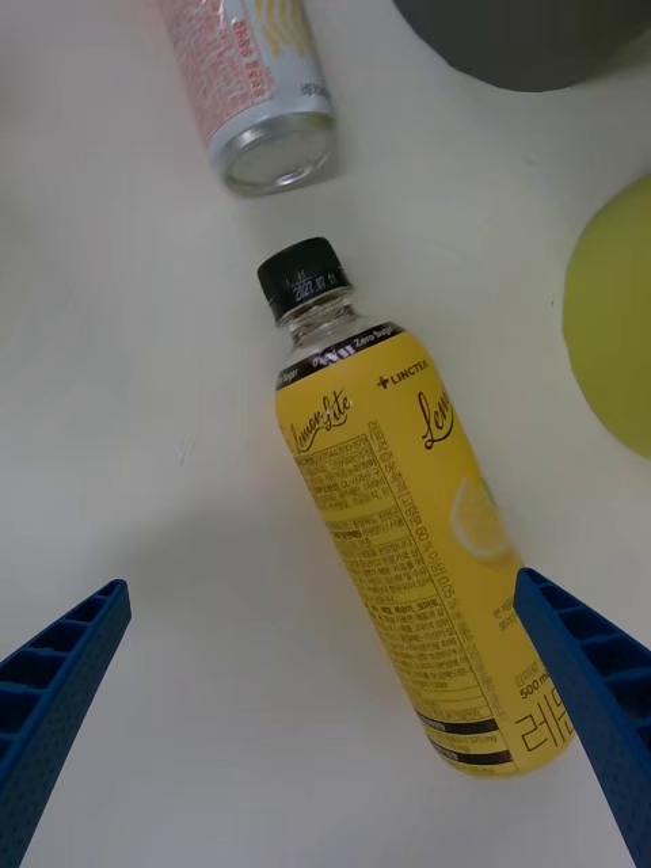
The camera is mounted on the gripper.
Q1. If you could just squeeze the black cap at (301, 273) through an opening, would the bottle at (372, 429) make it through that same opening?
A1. no

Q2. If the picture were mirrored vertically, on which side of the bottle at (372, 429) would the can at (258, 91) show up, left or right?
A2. left

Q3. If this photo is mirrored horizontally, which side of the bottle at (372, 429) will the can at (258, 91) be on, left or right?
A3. right

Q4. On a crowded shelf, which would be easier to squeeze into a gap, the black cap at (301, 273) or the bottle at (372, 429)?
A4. the black cap

